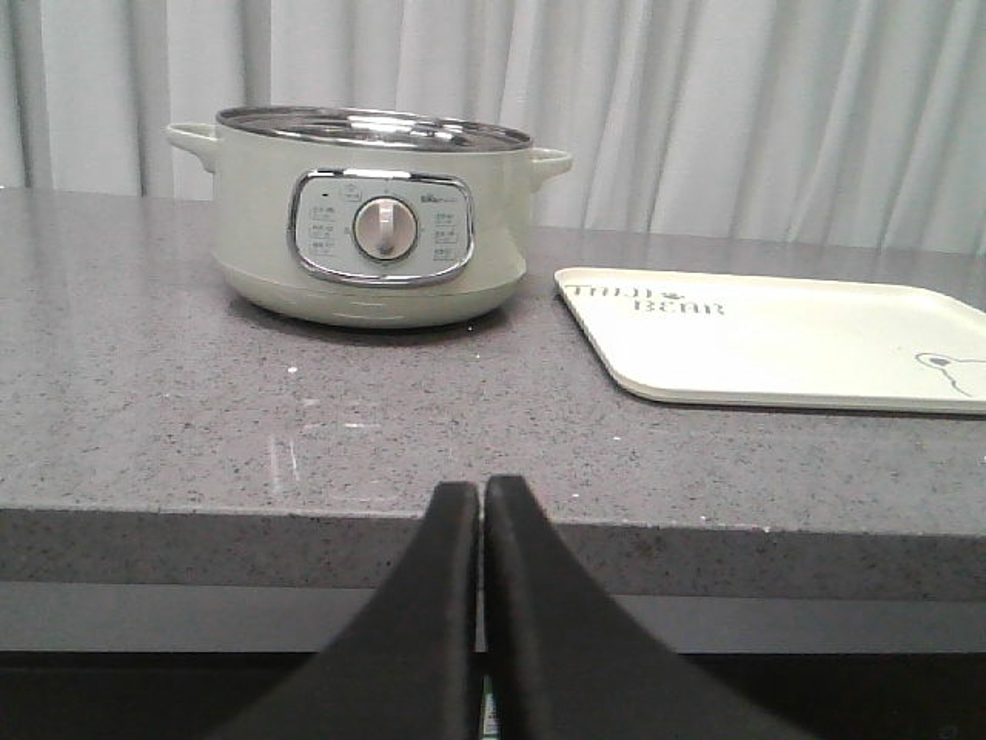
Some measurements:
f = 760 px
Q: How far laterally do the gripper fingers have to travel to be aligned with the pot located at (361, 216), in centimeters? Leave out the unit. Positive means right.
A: -6.5
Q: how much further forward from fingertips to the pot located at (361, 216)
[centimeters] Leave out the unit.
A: 36.9
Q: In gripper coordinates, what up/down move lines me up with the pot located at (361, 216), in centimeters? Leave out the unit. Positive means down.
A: 3.3
